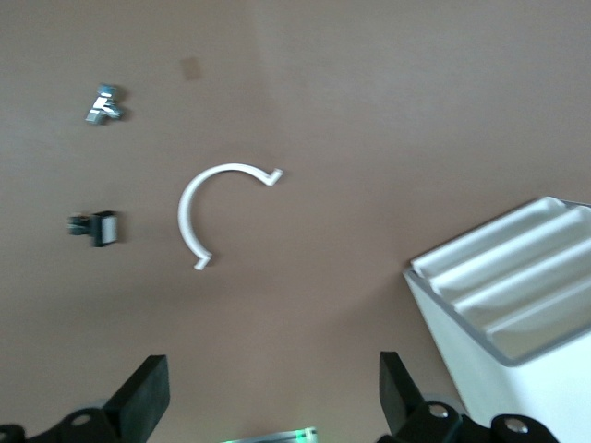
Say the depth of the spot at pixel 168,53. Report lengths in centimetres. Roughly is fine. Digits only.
50
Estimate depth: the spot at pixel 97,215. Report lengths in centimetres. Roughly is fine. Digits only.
52
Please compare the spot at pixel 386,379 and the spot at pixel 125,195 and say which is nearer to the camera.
spot at pixel 386,379
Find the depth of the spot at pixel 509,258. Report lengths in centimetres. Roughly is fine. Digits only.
53
